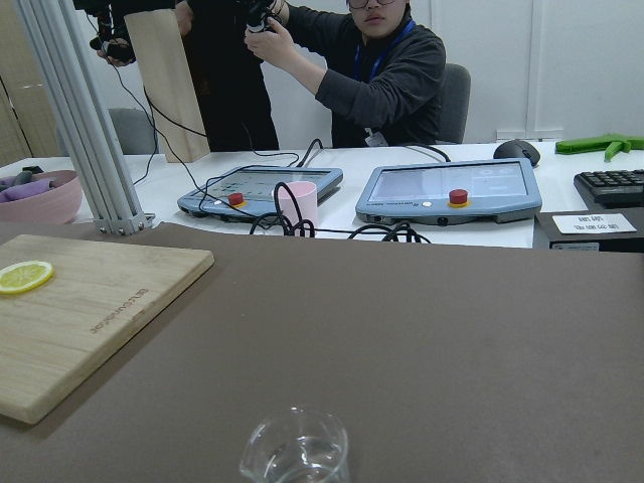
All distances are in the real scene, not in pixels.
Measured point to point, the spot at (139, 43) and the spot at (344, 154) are 0.612 m apart.
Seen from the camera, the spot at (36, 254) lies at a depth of 0.582 m.
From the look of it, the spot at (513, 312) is 0.381 m from the camera.
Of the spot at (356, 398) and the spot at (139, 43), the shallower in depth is the spot at (356, 398).
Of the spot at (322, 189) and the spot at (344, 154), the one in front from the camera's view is the spot at (322, 189).
